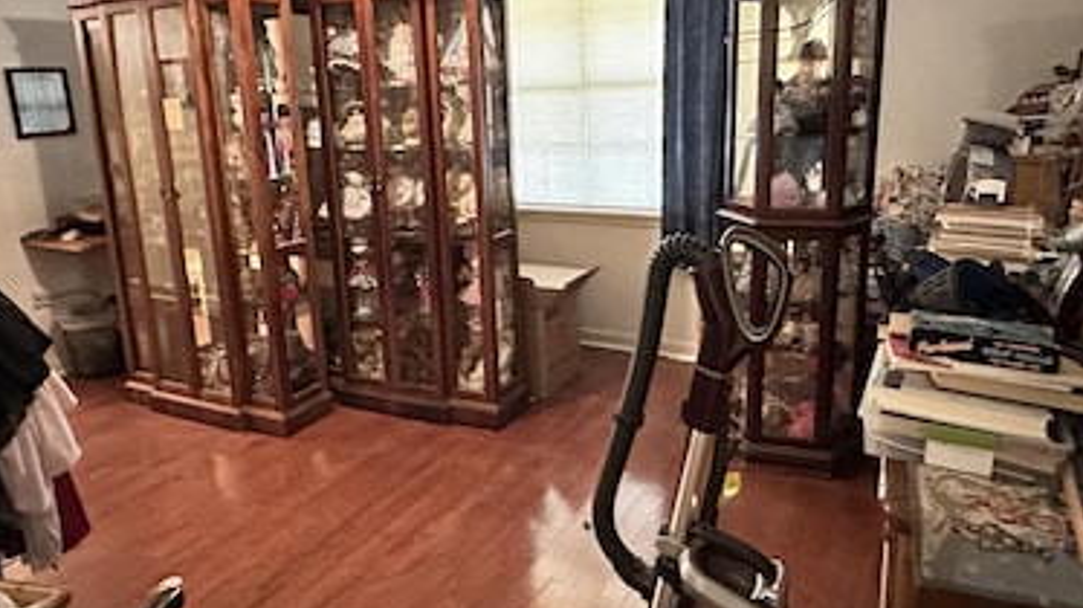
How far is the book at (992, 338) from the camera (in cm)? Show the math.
Edges: (907, 334), (1060, 352)
True size ≈ 27.2 cm
Size in pixels = √((1060 − 907)² + (352 − 334)²) = 154 px
Focal length ≈ 730 px
Distance = focal length × true size / size in pixels = 730 × 27.2 / 154 = 128.9 cm
